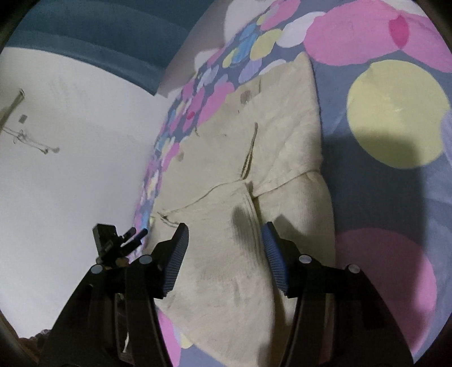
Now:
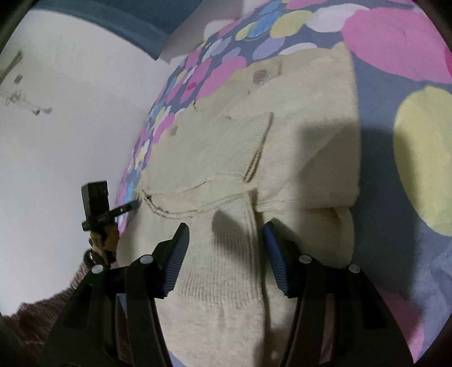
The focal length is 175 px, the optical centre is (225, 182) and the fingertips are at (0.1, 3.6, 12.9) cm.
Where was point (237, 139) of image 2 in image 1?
[233, 149]
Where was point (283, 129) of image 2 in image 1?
[265, 133]
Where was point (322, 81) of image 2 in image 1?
[289, 88]
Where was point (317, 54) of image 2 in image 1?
[285, 67]
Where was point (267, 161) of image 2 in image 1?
[256, 159]
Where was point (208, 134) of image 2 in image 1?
[210, 152]
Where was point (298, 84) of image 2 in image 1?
[273, 98]
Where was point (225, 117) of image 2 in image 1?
[222, 135]
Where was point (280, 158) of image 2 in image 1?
[266, 155]
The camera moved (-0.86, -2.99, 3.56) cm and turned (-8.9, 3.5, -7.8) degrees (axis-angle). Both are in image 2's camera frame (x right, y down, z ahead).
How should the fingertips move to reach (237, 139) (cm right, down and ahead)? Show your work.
Same point in image 1: (233, 149)
Lens distortion: small
Without the rotation = (233, 149) rotated by (8.9, -3.5, 7.8) degrees = (229, 121)
Disparity in y = 121 - 139 = -18 px
Pixels from centre = 121 - 182 = -61 px
Depth = (focal length · move down - pixels from centre · move ahead) / disparity = (175 · (-2.99) - (-61) · 3.56) / (-18) = (-523.25 - (-217.16)) / (-18) = -306.09 / (-18) = 17.0 cm
Right of the camera = (x - centre x) · depth / focal length = (237 - 225) · 17.0 / 175 = 1.2 cm
Down from the camera = (y - centre y) · depth / focal length = (139 - 182) · 17.0 / 175 = -4.2 cm
From the fingertips = (right, down, depth) - fingertips = (1.2, -4.2, 17.0) - (0.1, 3.6, 12.9) = (1.1, -7.8, 4.1) cm
Between the fingers? no
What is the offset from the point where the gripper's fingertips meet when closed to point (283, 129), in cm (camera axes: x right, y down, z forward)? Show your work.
Same point in image 1: (265, 133)
Lens distortion: too large to triangulate
Depth by eye ≈ 13.8 cm
Right of the camera ≈ 4.9 cm
Down from the camera ≈ -4.6 cm
From the fingertips = (right, down, depth) - fingertips = (4.9, -4.6, 13.8) - (0.1, 3.6, 12.9) = (4.8, -8.2, 0.9) cm
Between the fingers? no
